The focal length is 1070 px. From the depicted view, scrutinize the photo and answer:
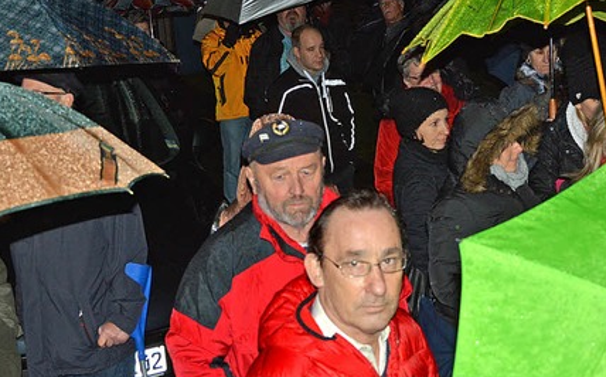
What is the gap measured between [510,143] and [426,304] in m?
0.90

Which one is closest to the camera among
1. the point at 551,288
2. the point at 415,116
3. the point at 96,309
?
the point at 551,288

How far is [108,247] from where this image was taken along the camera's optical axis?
205 inches

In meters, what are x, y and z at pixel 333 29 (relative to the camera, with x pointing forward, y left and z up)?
(12.29, -0.35, 1.82)

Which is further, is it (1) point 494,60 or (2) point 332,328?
(1) point 494,60

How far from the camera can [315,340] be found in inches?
125

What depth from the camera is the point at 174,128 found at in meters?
8.42

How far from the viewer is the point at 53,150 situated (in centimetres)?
317

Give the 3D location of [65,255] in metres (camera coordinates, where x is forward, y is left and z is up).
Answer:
(5.08, 1.12, -0.32)

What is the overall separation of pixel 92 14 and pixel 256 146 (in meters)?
1.17

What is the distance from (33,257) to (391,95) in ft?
8.18

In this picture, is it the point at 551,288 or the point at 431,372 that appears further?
the point at 431,372

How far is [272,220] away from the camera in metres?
4.51

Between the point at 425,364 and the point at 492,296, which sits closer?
the point at 492,296

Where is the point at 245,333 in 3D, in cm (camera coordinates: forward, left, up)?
(436, 23, -59)

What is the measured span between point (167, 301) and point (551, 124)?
2533 millimetres

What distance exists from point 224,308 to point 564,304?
8.41 ft

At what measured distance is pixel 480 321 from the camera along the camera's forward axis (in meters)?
1.97

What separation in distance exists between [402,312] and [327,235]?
0.46 meters

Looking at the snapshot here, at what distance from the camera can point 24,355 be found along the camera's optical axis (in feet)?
19.9

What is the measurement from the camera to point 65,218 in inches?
201

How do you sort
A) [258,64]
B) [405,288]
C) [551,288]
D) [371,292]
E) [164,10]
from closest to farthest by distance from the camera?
1. [551,288]
2. [371,292]
3. [405,288]
4. [258,64]
5. [164,10]

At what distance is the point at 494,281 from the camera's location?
1994 mm
